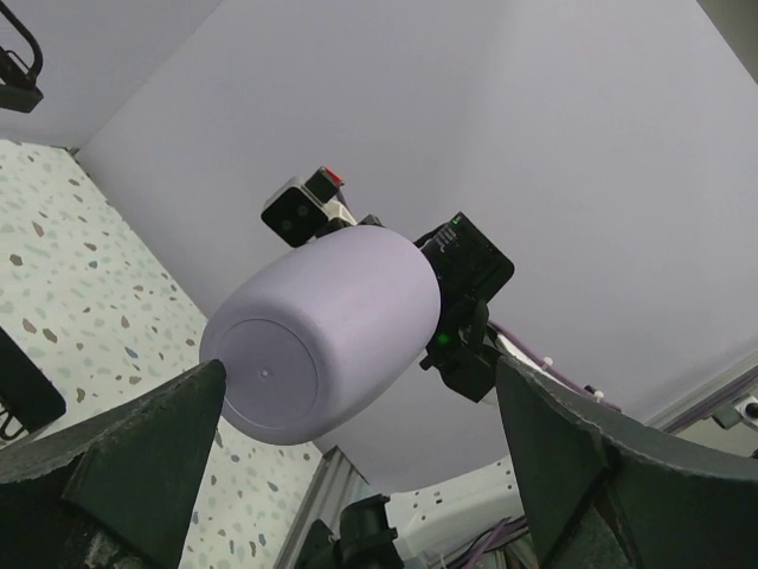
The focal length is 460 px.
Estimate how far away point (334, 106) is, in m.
0.790
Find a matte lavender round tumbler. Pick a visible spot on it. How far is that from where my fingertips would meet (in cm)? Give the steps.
Where the fingertips would meet: at (361, 364), depth ≈ 14.8 cm
Matte lavender round tumbler: at (327, 325), depth ≈ 14.7 cm
Forward = object depth - fingertip depth = 14.7 - 14.8 = -0.1 cm
Right of the fingertips ≈ -1.1 cm
Down from the fingertips ≈ -1.3 cm
Distance = √(forward² + right² + down²) = √((-0.1)² + (-1.1)² + (-1.3)²) = 1.7 cm
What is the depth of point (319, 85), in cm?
78.8
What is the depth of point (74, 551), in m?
0.074
